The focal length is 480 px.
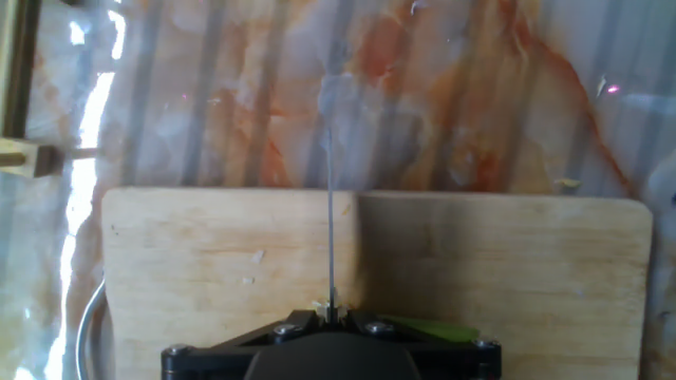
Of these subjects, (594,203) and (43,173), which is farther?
(43,173)

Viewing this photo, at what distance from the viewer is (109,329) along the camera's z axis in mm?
324

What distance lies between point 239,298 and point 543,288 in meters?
0.187

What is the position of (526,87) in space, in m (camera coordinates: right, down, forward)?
(0.115, -0.061, 0.296)

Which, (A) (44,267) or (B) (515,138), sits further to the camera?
(A) (44,267)

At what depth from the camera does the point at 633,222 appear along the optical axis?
285 millimetres

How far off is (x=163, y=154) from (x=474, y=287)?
215mm

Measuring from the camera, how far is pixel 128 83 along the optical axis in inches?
12.16

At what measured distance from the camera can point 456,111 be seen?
0.300m

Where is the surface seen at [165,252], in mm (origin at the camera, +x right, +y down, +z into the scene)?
(-110, 42, 300)

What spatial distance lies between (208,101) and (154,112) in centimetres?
3.6

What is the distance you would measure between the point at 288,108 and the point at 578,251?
198mm

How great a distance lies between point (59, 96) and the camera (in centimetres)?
31.2

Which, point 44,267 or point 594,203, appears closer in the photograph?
point 594,203

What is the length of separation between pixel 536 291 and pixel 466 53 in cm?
15.2

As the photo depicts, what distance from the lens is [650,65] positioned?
0.291 m

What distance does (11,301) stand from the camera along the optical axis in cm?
32.6

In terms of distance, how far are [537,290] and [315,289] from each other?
0.443 ft

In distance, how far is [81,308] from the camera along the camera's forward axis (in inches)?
12.77

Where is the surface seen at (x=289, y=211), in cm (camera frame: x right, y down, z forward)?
(-3.2, 1.6, 29.4)

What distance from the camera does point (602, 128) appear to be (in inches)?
11.66
